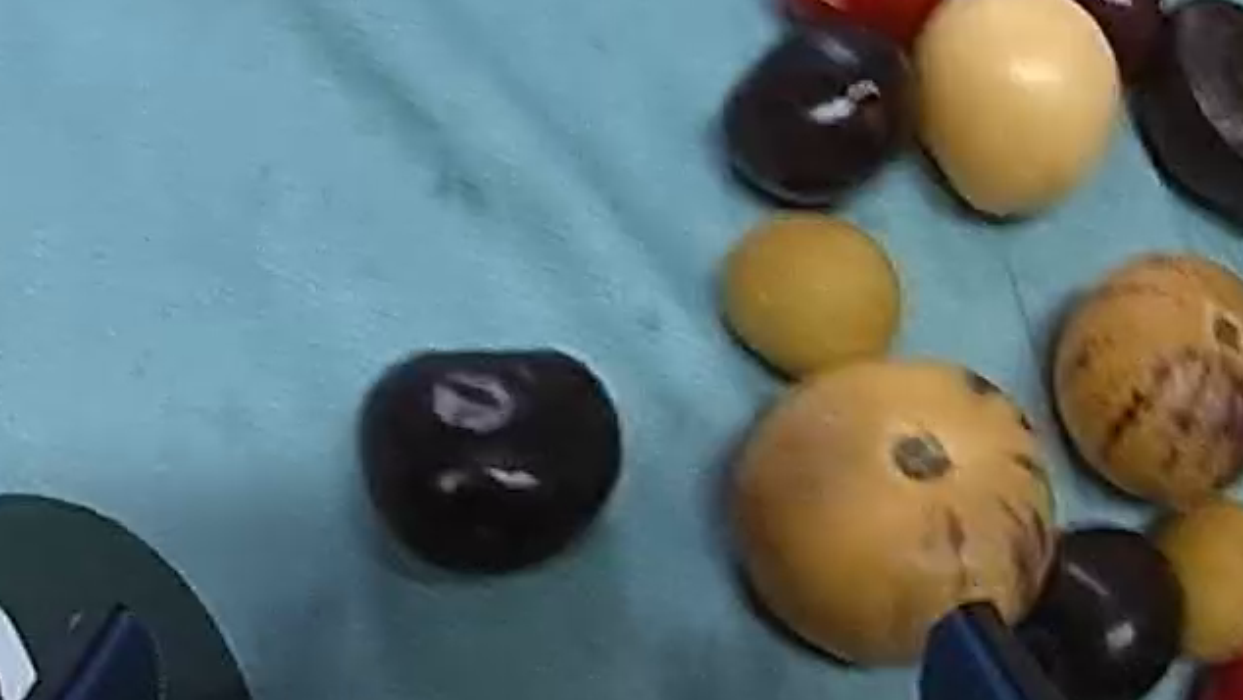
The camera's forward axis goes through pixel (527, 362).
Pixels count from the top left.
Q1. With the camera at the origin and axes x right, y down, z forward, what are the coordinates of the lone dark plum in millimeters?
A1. (-5, 21, 152)

